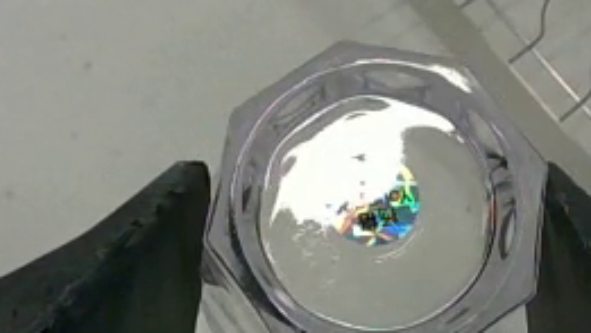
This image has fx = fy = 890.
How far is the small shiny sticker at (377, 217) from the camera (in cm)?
11.7
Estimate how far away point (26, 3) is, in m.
0.444
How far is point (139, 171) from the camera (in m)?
0.421
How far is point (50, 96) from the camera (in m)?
0.425
